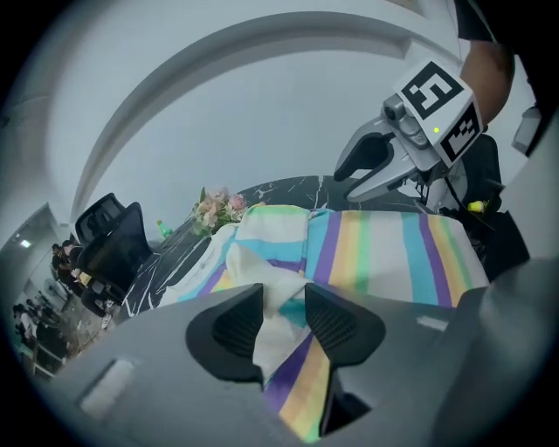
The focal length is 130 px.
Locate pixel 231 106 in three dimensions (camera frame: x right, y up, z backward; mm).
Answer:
(-264, 597, -546)

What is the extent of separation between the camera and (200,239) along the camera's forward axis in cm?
32.8

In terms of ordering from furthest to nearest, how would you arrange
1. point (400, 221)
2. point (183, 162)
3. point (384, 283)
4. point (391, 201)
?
point (183, 162) → point (391, 201) → point (400, 221) → point (384, 283)

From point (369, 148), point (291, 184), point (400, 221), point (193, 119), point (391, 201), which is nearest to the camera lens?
point (369, 148)

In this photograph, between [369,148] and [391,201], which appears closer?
[369,148]

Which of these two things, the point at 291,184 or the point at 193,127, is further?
the point at 193,127

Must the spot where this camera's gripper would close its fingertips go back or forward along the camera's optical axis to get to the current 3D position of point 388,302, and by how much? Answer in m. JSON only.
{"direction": "back", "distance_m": 0.061}

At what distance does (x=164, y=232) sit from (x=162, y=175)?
17.55 inches

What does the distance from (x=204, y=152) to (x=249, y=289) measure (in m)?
0.861

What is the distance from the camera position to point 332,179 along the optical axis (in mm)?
417

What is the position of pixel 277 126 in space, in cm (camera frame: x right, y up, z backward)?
(-2.5, 50.1, -61.9)

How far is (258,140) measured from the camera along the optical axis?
2.171 feet

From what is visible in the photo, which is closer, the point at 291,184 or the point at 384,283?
the point at 384,283

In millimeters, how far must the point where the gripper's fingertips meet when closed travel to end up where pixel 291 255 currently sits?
91

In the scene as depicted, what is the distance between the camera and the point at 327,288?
0.266 feet

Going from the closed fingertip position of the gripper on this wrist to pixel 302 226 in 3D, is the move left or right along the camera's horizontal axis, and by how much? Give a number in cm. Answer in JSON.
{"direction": "right", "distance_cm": 2.9}

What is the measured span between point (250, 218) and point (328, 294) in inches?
8.27

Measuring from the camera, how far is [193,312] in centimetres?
4.5

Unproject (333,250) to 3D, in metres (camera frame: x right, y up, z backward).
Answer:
(0.081, -0.048, -0.198)

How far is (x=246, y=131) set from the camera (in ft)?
2.057

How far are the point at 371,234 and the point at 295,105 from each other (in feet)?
2.375

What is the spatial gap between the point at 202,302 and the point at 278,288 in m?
0.064

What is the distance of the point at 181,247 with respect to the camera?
323 millimetres

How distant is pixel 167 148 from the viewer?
62.4 centimetres

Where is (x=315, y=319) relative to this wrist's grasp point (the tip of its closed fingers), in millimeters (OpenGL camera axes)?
(16, -18, 30)

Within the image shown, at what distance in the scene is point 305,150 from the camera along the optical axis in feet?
2.291

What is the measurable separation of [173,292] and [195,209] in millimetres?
225
